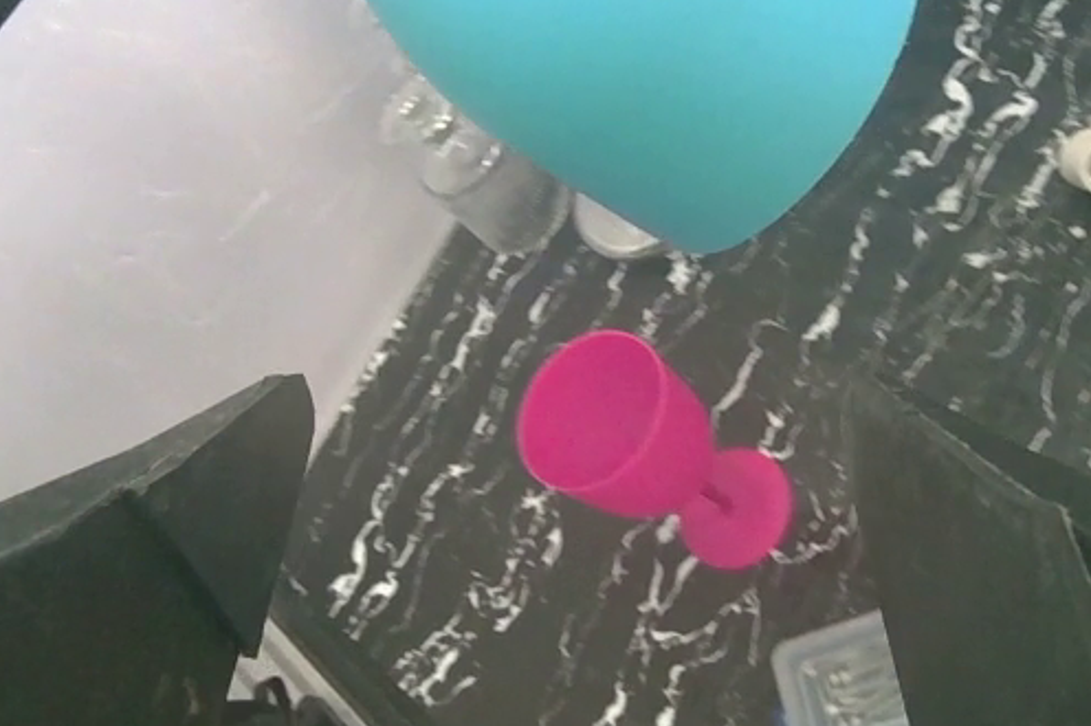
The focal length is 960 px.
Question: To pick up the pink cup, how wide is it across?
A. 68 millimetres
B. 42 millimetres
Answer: A

